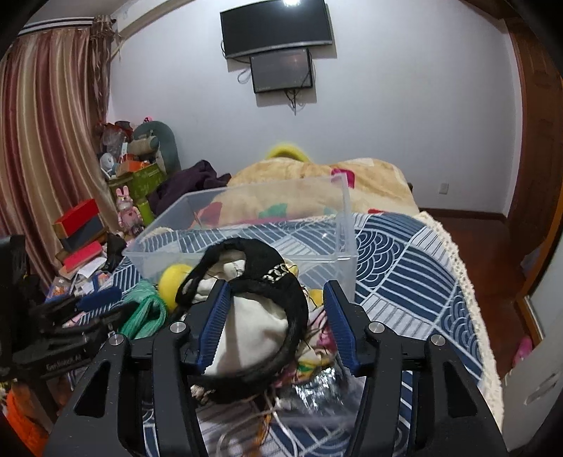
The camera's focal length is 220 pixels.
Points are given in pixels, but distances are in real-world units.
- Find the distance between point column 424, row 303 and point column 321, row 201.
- 19.0cm
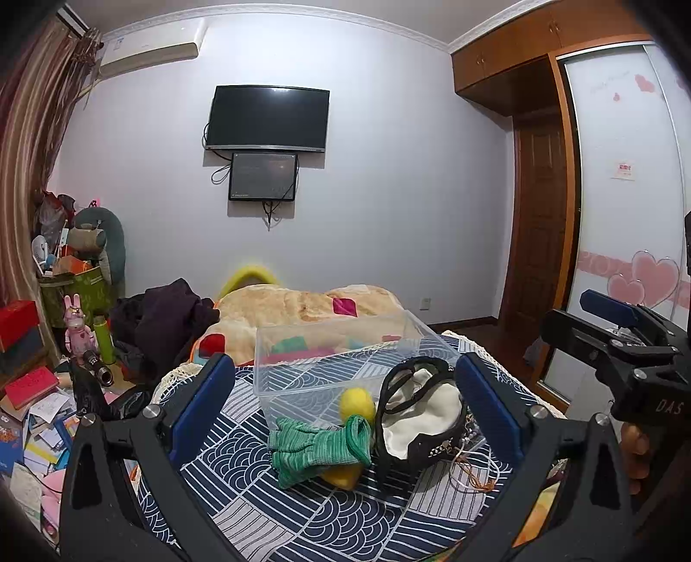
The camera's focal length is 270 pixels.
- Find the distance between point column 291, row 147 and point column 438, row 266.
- 137.1cm
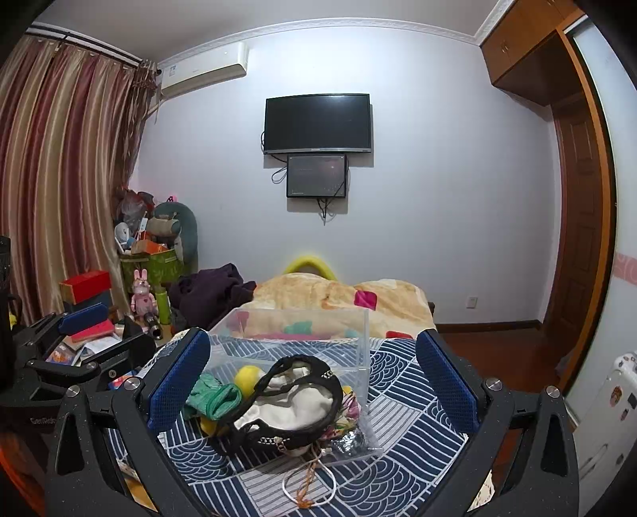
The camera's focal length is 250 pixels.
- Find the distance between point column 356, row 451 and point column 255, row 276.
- 170.5cm
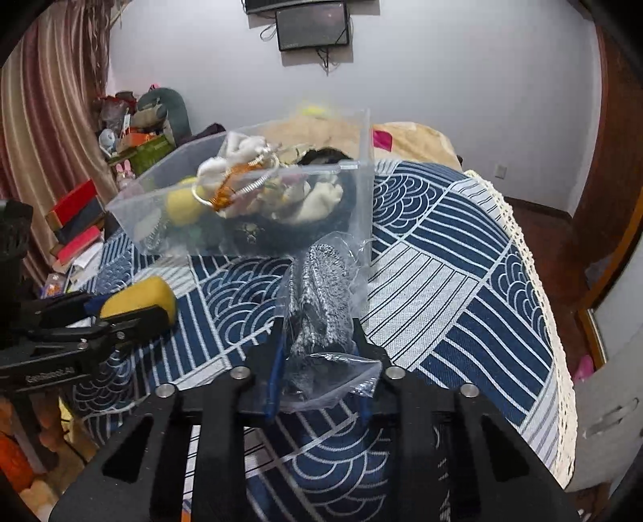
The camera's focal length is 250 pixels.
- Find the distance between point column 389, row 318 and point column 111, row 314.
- 18.9cm
